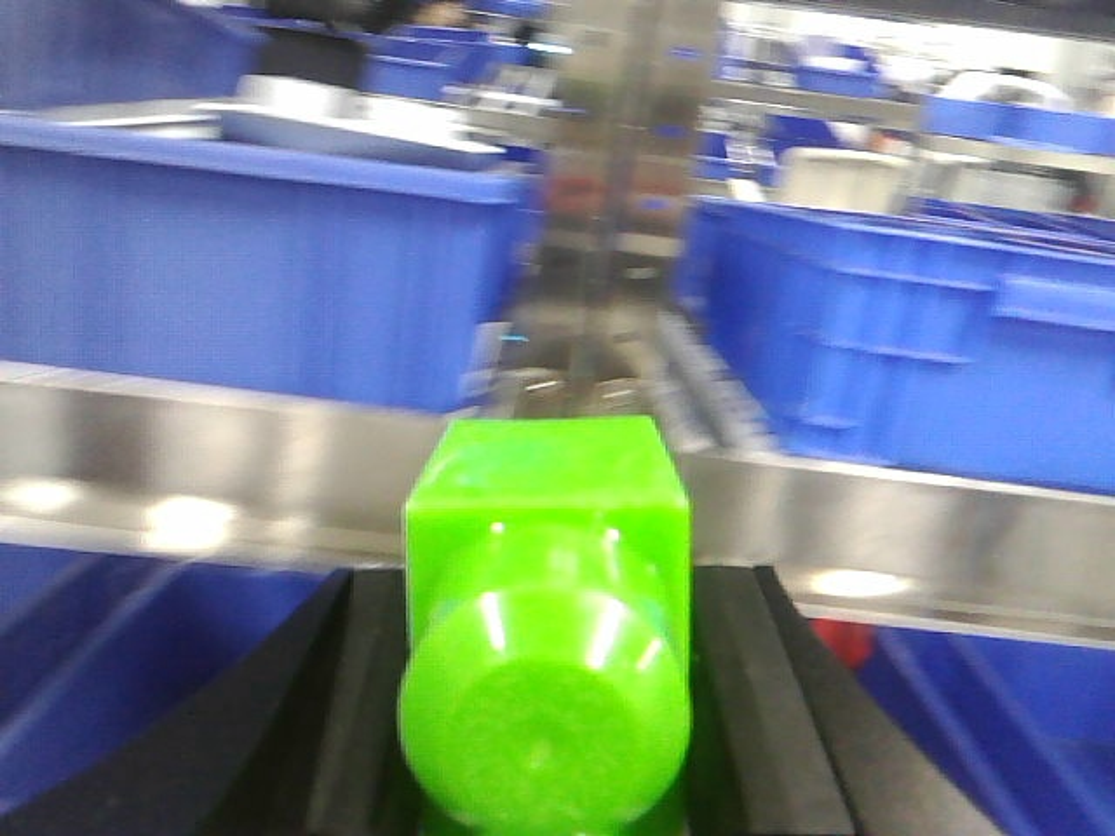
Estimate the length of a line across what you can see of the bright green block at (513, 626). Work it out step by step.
Physical span ≈ 3.1 cm
Edges: (406, 626), (690, 626)
Span in pixels = 690 - 406 = 284 px
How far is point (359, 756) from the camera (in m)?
0.090
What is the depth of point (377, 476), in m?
0.534
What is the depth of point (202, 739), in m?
0.076
